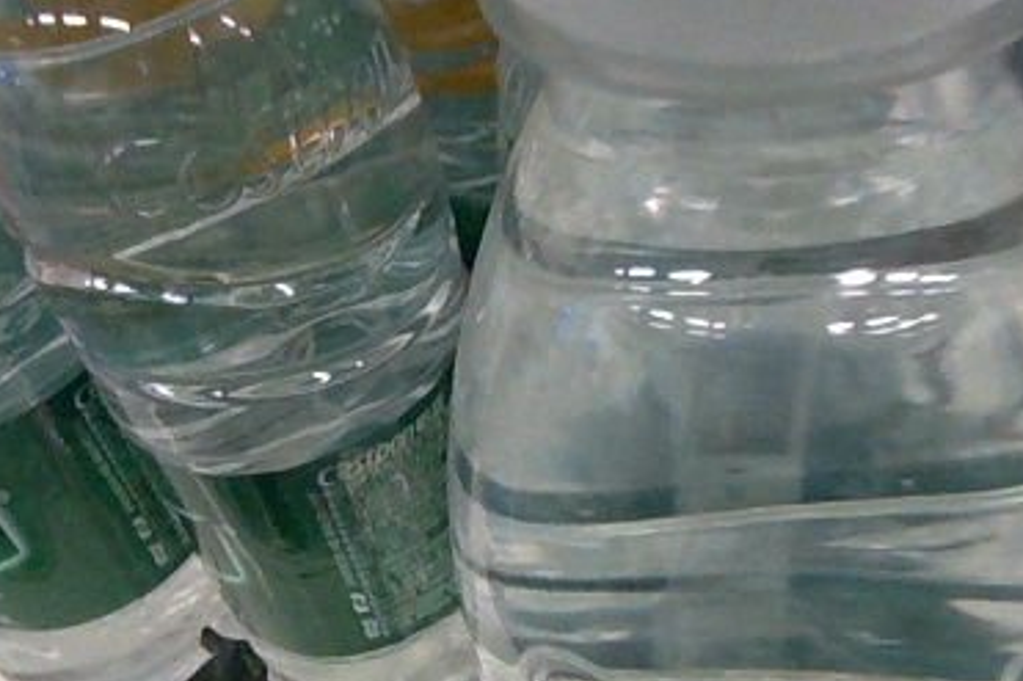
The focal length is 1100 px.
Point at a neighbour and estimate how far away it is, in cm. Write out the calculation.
Location: (210, 285)
Opposite edges: (53, 306), (434, 153)
Apparent size = √((434 - 53)² + (306 - 153)²) = 411 px
True size ≈ 5.7 cm
Distance from the camera = focal length · true size / apparent size = 1100 · 5.7 / 411 = 15.3 cm
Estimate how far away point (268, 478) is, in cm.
17.1
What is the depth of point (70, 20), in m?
0.130
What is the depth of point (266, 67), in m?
0.138
